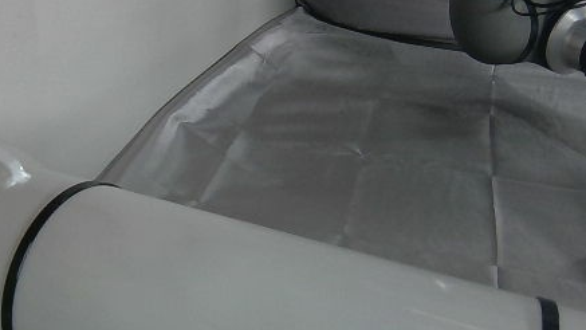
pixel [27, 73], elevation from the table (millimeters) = 0
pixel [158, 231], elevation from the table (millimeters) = 262
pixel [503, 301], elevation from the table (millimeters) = 440
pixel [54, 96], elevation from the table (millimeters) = 0
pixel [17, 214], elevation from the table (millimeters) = 179
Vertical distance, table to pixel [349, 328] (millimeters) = 375
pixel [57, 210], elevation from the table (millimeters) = 201
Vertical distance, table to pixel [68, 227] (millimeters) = 213
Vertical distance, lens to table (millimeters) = 405
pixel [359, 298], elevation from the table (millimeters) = 376
